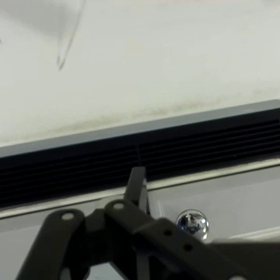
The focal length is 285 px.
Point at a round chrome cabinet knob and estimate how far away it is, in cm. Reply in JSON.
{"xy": [193, 223], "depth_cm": 26.9}
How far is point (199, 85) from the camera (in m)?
0.273
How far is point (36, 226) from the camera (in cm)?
28.1
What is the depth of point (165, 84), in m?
0.266
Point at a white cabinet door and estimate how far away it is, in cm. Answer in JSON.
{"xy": [242, 202], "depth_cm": 27.6}
